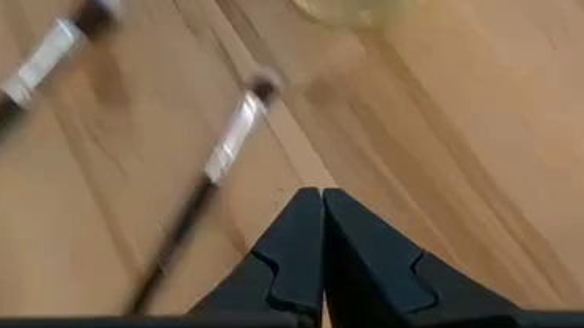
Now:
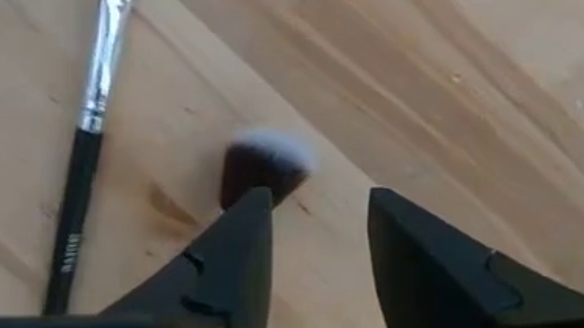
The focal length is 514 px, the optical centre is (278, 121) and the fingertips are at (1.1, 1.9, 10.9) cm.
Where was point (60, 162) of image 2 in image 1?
[184, 198]
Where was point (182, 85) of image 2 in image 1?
[278, 168]
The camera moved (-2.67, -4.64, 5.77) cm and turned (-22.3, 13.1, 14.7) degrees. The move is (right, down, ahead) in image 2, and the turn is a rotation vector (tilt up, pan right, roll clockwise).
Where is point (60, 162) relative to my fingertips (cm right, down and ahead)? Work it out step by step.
Match in image 1: (184, 198)
Lens distortion: small
Without the rotation = (184, 198) rotated by (22.3, -13.1, -14.7) degrees = (52, 34)
Shift in y = 34 - 162 = -128 px
Pixels from centre = 34 - 121 = -87 px
Depth = (focal length × move down - pixels from centre × move ahead) / shift = (514 × (-4.64) - (-87) × 5.77) / (-128) = (-2384.96 - (-501.99)) / (-128) = -1882.97 / (-128) = 14.7 cm
Right of the camera = (x - centre x) × depth / focal length = (60 - 278) × 14.7 / 514 = -6.2 cm
Down from the camera = (y - centre y) × depth / focal length = (162 - 121) × 14.7 / 514 = 1.2 cm
Offset = (right, down, depth) - fingertips = (-6.2, 1.2, 14.7) - (1.1, 1.9, 10.9) = (-7.3, -0.7, 3.8) cm
If I closed now, would that point be between the fingertips? no
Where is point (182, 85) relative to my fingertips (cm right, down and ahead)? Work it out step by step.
Match in image 1: (278, 168)
Lens distortion: small
Without the rotation = (278, 168) rotated by (22.3, -13.1, -14.7) degrees = (141, -22)
Shift in y = -22 - 85 = -107 px
Pixels from centre = -22 - 121 = -143 px
Depth = (focal length × move down - pixels from centre × move ahead) / shift = (514 × (-4.64) - (-143) × 5.77) / (-107) = (-2384.96 - (-825.11)) / (-107) = -1559.85 / (-107) = 14.6 cm
Right of the camera = (x - centre x) × depth / focal length = (182 - 278) × 14.6 / 514 = -2.7 cm
Down from the camera = (y - centre y) × depth / focal length = (85 - 121) × 14.6 / 514 = -1.0 cm
Offset = (right, down, depth) - fingertips = (-2.7, -1.0, 14.6) - (1.1, 1.9, 10.9) = (-3.8, -2.9, 3.7) cm
If I closed now, would that point be between the fingertips? no
